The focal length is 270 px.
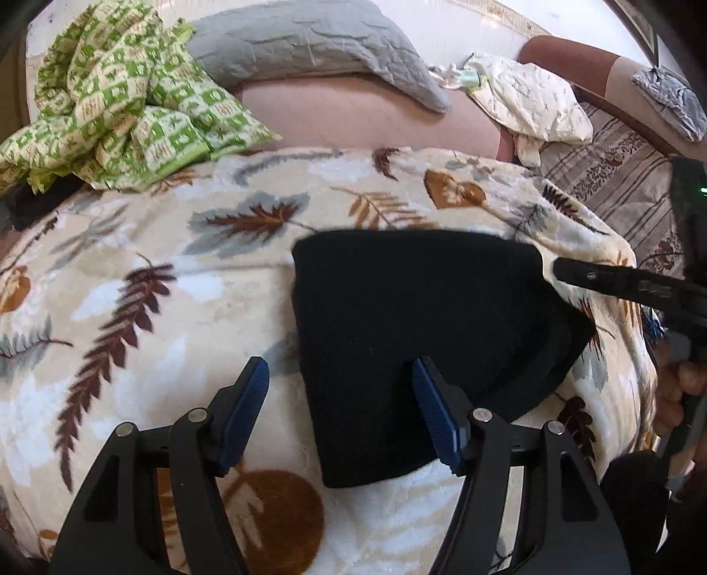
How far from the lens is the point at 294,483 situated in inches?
4.69

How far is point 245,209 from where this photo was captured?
0.997 feet

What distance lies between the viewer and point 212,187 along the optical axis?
33.2cm

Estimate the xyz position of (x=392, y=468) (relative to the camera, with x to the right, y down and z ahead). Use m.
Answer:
(0.026, 0.087, 0.109)

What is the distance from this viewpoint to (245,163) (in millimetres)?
389

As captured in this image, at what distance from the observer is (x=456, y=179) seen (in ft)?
1.390

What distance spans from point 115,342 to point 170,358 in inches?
2.35

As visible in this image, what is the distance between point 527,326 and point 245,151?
49.7cm

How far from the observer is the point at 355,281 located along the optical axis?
166 millimetres

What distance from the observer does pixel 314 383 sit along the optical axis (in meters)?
0.132

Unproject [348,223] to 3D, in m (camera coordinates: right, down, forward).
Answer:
(0.010, -0.073, 0.299)

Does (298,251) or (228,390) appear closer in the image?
(228,390)

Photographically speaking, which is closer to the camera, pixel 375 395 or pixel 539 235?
pixel 375 395

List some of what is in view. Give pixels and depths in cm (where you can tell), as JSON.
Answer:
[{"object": "black pants", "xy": [420, 319], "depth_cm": 15.2}, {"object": "grey quilted pillow", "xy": [309, 49]}, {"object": "crumpled green checked cloth", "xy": [128, 97]}, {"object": "cream blanket", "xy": [186, 274], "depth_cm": 21.8}, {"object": "pale patterned cloth", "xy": [535, 106], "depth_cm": 43.5}]

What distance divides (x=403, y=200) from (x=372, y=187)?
0.161 feet

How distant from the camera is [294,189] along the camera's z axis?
34.2cm

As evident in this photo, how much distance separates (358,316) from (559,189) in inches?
22.90

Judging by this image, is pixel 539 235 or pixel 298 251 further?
pixel 539 235
